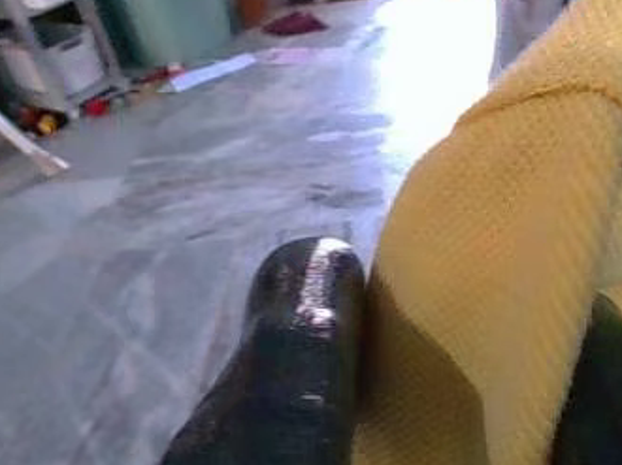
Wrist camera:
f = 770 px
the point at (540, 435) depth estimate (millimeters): 65
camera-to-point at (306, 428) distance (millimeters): 60
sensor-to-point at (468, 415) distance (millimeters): 72
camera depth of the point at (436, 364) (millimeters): 76
